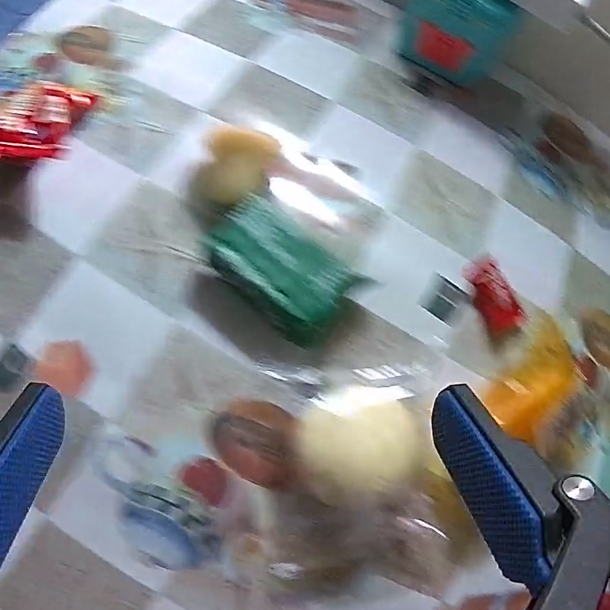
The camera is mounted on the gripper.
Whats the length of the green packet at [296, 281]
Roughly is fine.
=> My estimate is 3 inches.
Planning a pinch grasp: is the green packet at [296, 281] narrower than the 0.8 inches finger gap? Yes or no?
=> No
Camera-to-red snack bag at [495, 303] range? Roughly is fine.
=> Roughly 10 inches.
